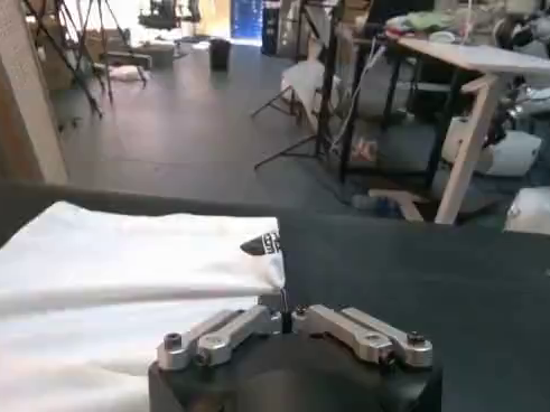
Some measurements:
For this image, determine the depth of the shirt seen at [93, 269]. Answer in centimetres. Digits only.
23.0
How far is it from the shirt seen at [93, 269] over to the spot at pixel [229, 78]? Answer in centimetres. Digits only.
437.1
How much further away from here is the spot at pixel [133, 102] than the spot at pixel [235, 155]? Answer in centimetres. Digits only.
86.5
What margin of depth does the spot at pixel [229, 78] have over the spot at pixel [113, 243]? Answer in centimetres. Digits only.
405.7
I want to know how far the spot at pixel [304, 282] is from the camera. Answer in centimetres. Digits only.
23.5
Between the spot at pixel [113, 243] and the spot at pixel [94, 362], what's the distance? Answer in centimetres. Digits only.
9.6
Relative to the spot at pixel [94, 362], how far back does the spot at pixel [473, 267] sit? Answer in centimetres. Digits only.
8.9
